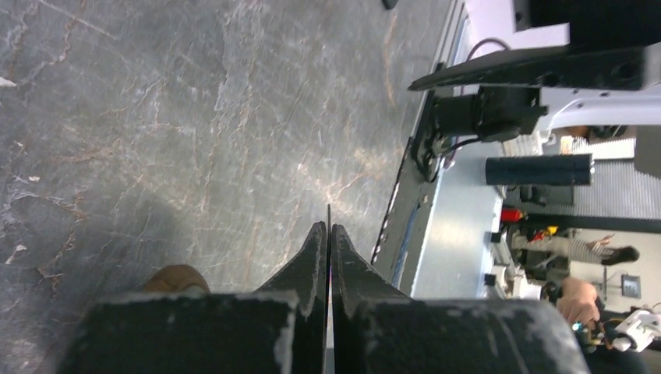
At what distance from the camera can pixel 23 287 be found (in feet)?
0.492

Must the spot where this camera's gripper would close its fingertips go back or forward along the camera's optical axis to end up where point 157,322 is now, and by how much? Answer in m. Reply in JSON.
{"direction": "back", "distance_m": 0.116}

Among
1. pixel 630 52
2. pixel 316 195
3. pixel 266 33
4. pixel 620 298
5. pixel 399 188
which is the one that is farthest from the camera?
pixel 620 298

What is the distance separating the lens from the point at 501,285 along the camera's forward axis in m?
0.829

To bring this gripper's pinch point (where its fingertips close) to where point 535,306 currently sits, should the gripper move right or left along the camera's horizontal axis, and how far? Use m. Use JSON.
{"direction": "right", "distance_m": 0.023}

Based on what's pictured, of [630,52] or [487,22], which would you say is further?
[487,22]

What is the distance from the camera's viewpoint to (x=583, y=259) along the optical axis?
162.31 inches

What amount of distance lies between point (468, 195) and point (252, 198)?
0.553 metres

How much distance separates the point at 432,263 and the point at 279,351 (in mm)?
536

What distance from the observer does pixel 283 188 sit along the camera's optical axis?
27.8cm

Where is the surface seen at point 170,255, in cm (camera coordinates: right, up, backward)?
(-10.0, -4.1, -20.3)

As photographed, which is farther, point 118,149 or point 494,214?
point 494,214

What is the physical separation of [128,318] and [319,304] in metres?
0.040

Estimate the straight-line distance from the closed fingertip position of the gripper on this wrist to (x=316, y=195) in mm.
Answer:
164

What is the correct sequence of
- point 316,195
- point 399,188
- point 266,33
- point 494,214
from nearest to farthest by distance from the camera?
point 266,33, point 316,195, point 399,188, point 494,214

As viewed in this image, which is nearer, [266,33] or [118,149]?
[118,149]

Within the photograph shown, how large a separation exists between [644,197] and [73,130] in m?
4.526

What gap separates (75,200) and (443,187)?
51.4 cm

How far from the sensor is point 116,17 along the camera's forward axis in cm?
17.8

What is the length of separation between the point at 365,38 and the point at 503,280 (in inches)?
29.58

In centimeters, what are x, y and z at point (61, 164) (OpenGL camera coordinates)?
(-13.2, 1.1, -16.0)

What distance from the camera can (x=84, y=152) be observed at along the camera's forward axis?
168 millimetres

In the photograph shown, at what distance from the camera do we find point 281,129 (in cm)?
27.5

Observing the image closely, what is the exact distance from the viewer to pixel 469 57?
0.683m

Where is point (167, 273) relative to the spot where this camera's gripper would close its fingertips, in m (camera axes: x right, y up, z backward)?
(-0.096, -0.031, -0.046)

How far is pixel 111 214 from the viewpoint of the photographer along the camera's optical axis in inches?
6.97

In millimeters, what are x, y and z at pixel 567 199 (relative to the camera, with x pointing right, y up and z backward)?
(2515, -128, -3623)
